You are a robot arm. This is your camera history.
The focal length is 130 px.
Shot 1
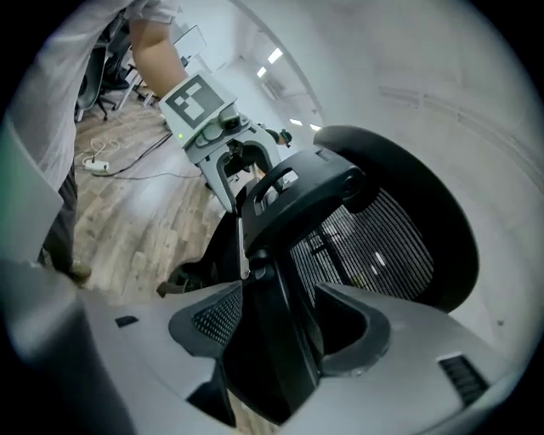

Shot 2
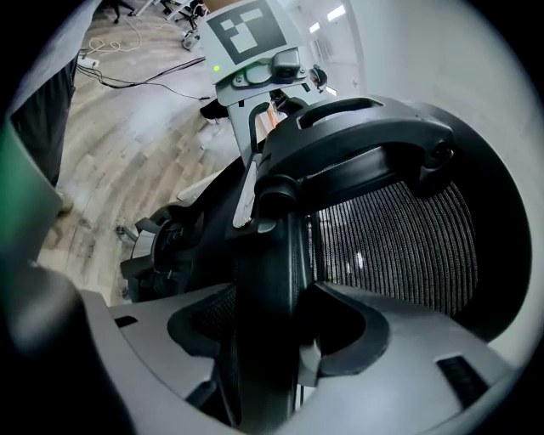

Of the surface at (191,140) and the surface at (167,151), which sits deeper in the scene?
Between the surface at (191,140) and the surface at (167,151), the greater distance from the camera belongs to the surface at (191,140).
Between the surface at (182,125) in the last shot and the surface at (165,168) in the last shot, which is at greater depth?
From the camera's viewpoint, the farther of the surface at (182,125) in the last shot and the surface at (165,168) in the last shot is the surface at (182,125) in the last shot.
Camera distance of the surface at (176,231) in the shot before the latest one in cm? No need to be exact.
In camera coordinates, the surface at (176,231) in the shot before the latest one has a depth of 125 cm.
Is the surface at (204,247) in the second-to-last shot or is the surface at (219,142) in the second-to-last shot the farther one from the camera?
Of the surface at (204,247) in the second-to-last shot and the surface at (219,142) in the second-to-last shot, the more remote from the camera is the surface at (204,247) in the second-to-last shot.
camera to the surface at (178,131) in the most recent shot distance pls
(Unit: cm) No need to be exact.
The depth of the surface at (178,131) in the most recent shot is 115 cm.
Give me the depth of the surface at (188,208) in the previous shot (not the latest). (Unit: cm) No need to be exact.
The distance between the camera and the surface at (188,208) in the previous shot (not the latest) comes out to 157 cm.
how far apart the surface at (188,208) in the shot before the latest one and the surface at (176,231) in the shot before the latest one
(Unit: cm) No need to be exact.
The 3D distance between the surface at (188,208) in the shot before the latest one and the surface at (176,231) in the shot before the latest one comes to 43 cm.
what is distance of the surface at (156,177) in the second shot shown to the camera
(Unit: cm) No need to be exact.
The estimated depth of the surface at (156,177) in the second shot shown from the camera is 93 cm.
